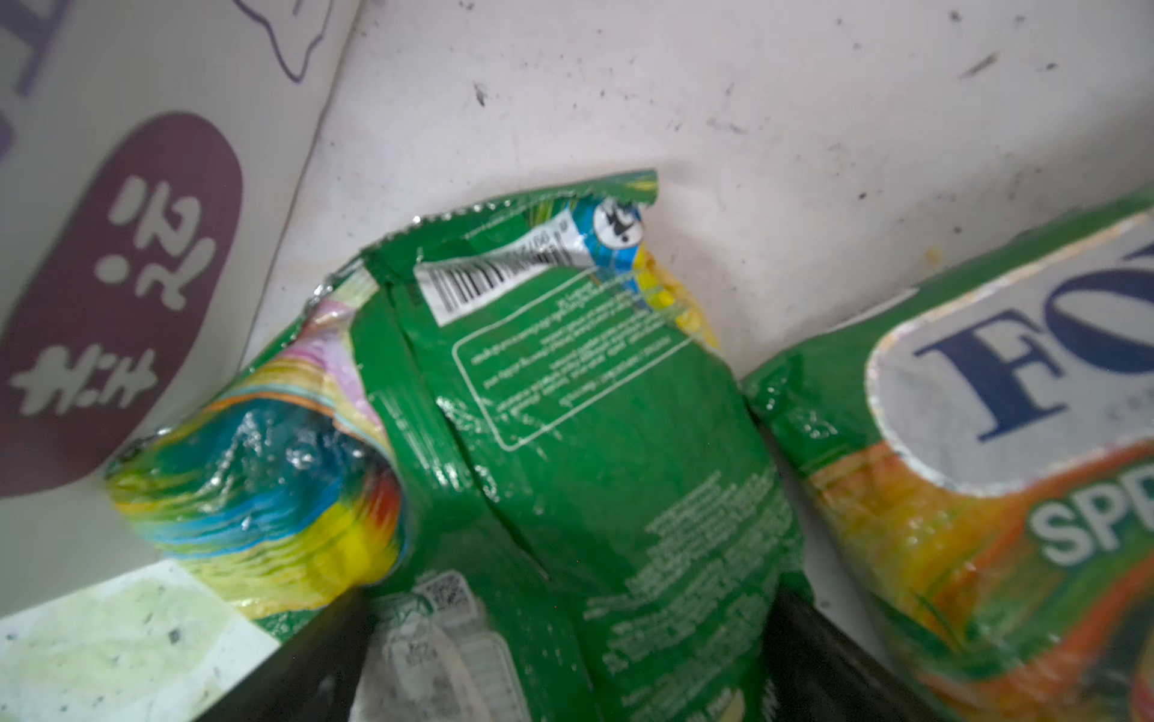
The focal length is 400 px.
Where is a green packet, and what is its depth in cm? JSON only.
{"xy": [487, 444], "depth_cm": 7.2}
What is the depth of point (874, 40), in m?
0.103
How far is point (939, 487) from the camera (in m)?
0.073
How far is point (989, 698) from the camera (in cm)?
7.4
